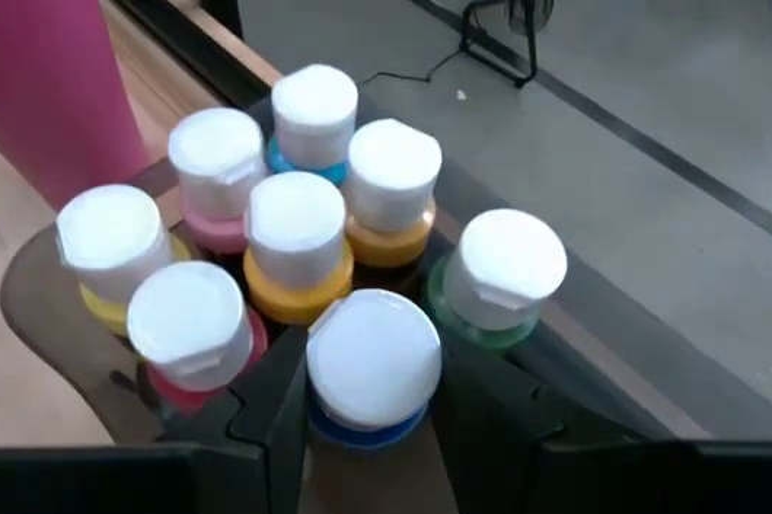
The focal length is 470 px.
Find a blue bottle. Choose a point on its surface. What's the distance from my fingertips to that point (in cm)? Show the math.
Where the fingertips would meet: pixel (374, 345), depth ≈ 10.9 cm
Blue bottle: pixel (373, 366), depth ≈ 9.0 cm
Forward = object depth − fingertip depth = 9.0 − 10.9 = -1.9 cm
Right of the fingertips ≈ -0.2 cm
Down from the fingertips ≈ 0.1 cm
Distance = √(forward² + right² + down²) = √((-1.9)² + (-0.2)² + 0.1²) = 1.9 cm
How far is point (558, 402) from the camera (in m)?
0.068
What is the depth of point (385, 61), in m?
1.631
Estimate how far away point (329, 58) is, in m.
1.635
